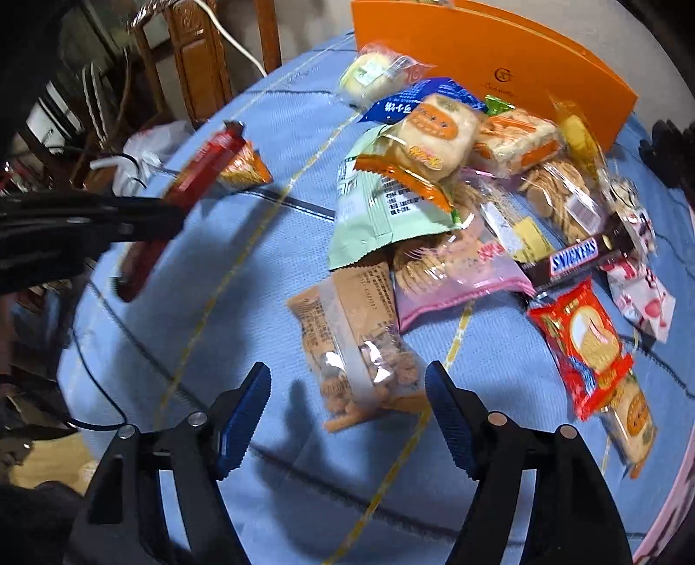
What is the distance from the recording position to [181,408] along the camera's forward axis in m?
0.15

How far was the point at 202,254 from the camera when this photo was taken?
19.2 cm

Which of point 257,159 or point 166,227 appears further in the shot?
point 257,159

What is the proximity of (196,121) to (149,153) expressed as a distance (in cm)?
18.4

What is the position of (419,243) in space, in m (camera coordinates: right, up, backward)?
(0.039, 0.029, -0.143)

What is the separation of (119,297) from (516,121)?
297mm

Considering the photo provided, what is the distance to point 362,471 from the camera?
5.07 inches

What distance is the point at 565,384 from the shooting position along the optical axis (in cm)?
12.6

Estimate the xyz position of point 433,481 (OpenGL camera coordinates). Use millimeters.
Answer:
(48, -106, -121)

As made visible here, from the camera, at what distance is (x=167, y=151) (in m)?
0.49

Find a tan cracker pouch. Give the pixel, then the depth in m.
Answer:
(352,339), 0.128 m

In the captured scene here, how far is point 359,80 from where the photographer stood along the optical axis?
0.19 m

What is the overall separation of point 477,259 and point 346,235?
0.246ft

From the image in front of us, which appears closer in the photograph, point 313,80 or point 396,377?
point 396,377

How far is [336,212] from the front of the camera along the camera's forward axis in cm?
16.1

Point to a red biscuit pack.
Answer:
[582, 343]

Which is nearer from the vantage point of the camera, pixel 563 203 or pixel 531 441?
pixel 531 441

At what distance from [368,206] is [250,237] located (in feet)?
0.32

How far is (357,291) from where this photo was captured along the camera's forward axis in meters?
0.14
